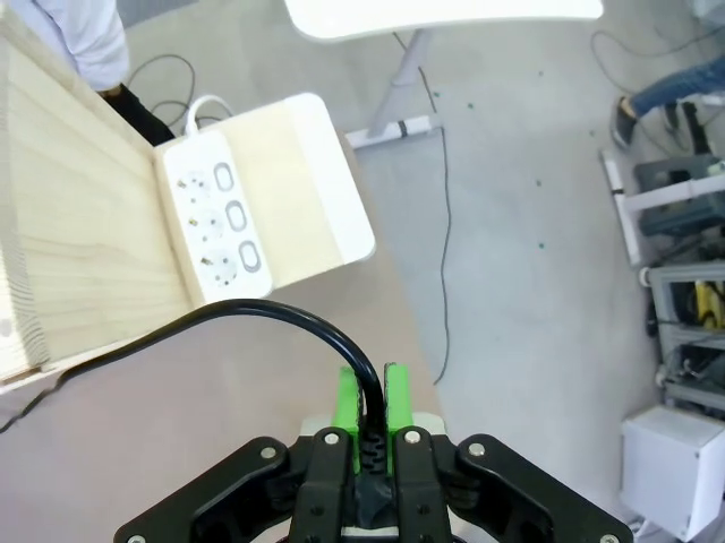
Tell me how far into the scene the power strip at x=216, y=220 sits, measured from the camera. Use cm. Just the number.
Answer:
37.9
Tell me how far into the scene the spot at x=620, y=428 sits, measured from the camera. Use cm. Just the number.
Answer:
154.5
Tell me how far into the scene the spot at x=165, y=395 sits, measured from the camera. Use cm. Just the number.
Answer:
45.3
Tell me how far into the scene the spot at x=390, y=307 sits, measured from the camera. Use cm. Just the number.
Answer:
49.4
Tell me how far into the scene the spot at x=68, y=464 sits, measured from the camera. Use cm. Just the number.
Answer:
42.6
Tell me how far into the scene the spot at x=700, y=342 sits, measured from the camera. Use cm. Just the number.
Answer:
123.9
